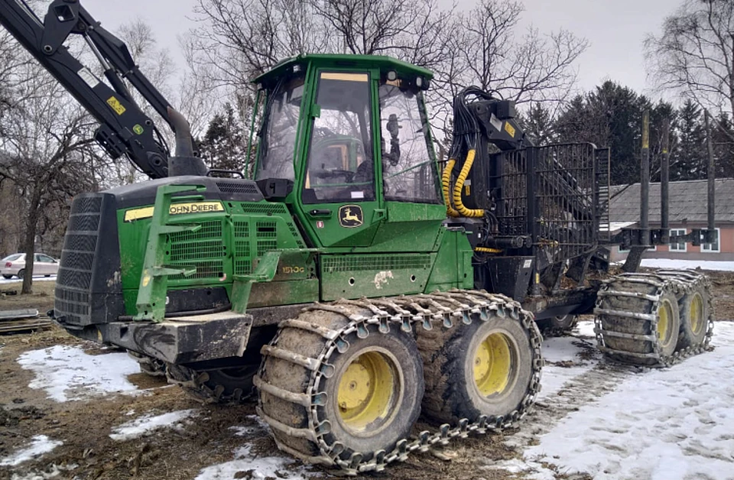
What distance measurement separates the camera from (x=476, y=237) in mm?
7055

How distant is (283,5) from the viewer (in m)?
14.8

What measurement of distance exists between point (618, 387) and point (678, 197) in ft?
98.8

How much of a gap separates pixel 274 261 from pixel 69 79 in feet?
17.2

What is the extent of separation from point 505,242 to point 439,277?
1.89 metres

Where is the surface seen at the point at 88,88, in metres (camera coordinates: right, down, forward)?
(-3.76, -2.05, 7.95)

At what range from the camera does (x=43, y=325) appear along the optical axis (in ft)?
39.1

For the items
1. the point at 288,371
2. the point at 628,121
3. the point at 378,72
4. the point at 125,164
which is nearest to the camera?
the point at 288,371

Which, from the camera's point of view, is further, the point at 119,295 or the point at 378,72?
the point at 378,72

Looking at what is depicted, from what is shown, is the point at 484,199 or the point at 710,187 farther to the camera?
the point at 710,187

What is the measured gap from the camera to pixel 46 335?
1128 centimetres

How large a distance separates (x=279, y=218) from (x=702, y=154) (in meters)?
44.6

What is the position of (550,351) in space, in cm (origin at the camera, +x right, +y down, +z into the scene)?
(278, 170, 892)

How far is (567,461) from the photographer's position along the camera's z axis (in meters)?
4.60

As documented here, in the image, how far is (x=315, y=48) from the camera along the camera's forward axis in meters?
15.0

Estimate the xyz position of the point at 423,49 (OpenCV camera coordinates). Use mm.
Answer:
(1419, -4818, 14867)

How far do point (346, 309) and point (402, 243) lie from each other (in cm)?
128

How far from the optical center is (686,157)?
42.8 meters

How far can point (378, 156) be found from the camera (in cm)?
521

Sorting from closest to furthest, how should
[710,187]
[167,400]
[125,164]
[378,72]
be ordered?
[378,72], [167,400], [710,187], [125,164]

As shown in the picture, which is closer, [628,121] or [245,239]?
[245,239]

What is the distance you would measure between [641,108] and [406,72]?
39.4m

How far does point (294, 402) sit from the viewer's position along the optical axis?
13.2 ft
